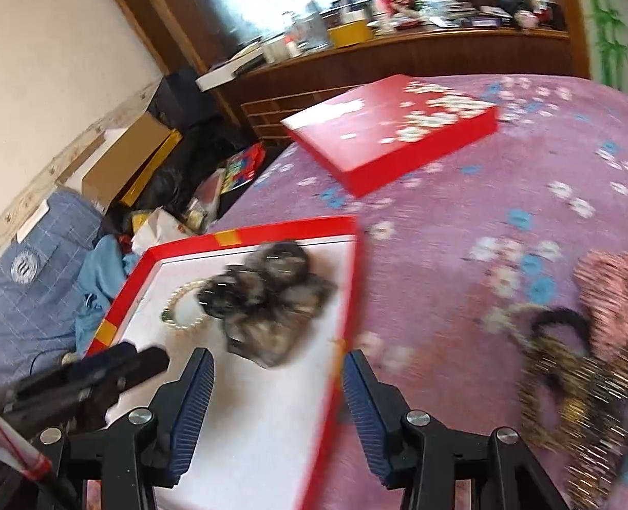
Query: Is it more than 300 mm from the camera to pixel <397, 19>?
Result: Yes
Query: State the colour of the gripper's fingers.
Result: The gripper's fingers are black.
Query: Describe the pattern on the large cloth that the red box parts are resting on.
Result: It has a scattered pattern of white and blue flowers.
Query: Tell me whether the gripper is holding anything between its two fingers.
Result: No, the space between the gripper's fingers is empty.
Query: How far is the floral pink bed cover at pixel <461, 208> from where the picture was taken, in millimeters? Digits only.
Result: 272
